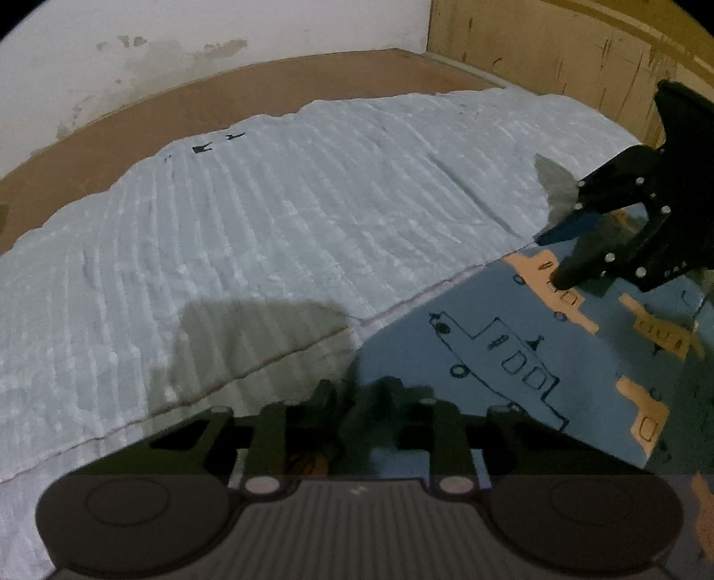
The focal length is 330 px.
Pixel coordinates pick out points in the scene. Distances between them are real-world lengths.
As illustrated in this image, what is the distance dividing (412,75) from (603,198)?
747 millimetres

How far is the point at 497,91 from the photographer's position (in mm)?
549

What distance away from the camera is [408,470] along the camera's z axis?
135 mm

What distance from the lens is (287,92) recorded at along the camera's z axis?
60.7 cm

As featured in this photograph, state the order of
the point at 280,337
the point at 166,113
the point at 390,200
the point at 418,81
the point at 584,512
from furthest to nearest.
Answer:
the point at 418,81 > the point at 166,113 > the point at 390,200 > the point at 280,337 > the point at 584,512

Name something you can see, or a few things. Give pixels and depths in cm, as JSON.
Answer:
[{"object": "pale blue ribbed bedspread", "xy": [268, 214], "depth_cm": 24.5}, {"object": "pants", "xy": [491, 348], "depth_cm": 18.1}, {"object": "stained white wall", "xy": [201, 45], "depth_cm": 71.1}]

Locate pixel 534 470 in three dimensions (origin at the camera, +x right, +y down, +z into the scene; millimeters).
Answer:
(39, 36, 61)

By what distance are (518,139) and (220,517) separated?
442 mm

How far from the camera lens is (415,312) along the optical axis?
0.195 meters

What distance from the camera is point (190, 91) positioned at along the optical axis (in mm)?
678

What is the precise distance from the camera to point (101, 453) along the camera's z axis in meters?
0.131

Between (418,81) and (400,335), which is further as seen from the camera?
(418,81)

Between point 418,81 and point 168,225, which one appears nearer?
point 168,225

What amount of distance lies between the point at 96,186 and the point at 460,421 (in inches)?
24.19

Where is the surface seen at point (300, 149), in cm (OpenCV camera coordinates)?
(-6.2, -16.3, 30.7)

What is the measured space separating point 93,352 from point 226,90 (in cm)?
76.2

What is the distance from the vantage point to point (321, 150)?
30.5 centimetres

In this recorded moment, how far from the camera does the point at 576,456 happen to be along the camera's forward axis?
61 millimetres
